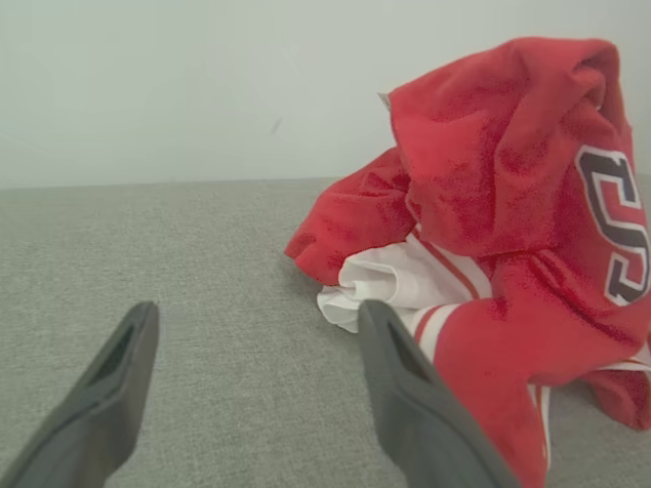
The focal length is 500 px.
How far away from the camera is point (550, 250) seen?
0.765 feet

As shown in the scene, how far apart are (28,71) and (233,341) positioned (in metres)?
0.400

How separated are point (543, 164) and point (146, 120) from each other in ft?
1.433

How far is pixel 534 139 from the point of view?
20.6 cm

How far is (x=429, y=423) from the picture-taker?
0.078 meters

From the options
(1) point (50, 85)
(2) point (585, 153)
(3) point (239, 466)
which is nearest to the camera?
(3) point (239, 466)

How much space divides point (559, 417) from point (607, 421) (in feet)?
0.077

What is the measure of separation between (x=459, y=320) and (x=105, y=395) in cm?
16.1

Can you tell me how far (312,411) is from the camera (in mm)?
208

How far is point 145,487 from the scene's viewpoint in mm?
163

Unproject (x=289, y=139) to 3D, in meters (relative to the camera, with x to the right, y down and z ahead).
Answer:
(-0.044, -0.124, 0.614)

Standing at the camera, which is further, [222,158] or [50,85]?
[222,158]

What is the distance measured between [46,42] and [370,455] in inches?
18.87

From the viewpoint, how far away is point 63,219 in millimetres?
315

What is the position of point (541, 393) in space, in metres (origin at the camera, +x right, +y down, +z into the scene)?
(0.087, 0.060, 0.206)

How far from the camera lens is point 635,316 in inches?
8.67

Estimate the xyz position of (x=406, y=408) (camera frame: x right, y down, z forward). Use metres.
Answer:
(0.013, 0.027, 0.082)

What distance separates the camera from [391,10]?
23.38 inches

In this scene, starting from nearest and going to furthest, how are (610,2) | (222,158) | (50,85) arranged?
1. (50,85)
2. (222,158)
3. (610,2)

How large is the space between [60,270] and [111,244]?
0.040 metres

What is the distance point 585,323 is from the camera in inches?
8.72

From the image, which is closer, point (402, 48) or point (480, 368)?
point (480, 368)
